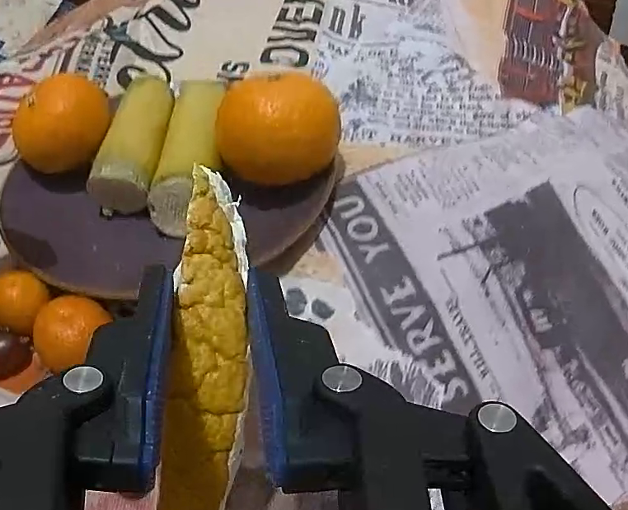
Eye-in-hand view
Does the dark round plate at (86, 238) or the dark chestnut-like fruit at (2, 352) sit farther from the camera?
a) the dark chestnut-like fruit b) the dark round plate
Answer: b
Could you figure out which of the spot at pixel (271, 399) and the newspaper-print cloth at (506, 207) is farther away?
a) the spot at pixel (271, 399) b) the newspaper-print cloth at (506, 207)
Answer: b
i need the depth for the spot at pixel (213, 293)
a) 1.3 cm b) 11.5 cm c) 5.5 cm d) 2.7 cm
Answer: b
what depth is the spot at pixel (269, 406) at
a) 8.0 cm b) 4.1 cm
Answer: a
